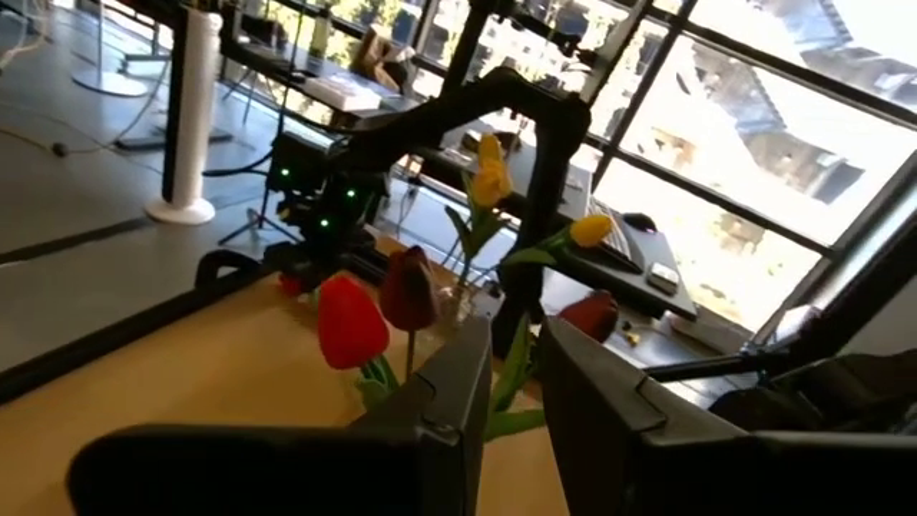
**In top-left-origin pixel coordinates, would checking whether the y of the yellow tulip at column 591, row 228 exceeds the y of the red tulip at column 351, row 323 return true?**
no

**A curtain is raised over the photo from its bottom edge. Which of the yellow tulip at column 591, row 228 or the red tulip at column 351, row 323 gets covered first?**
the red tulip

